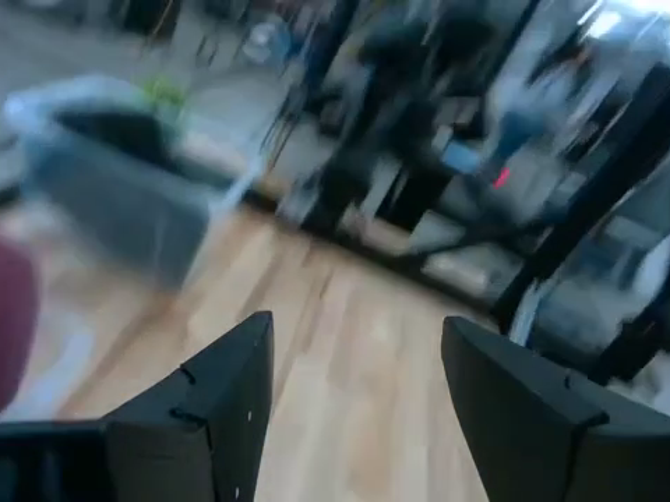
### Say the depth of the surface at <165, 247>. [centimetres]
53.2 centimetres

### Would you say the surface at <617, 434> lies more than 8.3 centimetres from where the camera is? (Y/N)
N

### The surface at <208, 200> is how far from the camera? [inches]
21.0 inches

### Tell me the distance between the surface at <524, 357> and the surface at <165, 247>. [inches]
20.0 inches

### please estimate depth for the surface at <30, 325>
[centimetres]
28.1 centimetres

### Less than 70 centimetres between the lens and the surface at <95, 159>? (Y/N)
Y

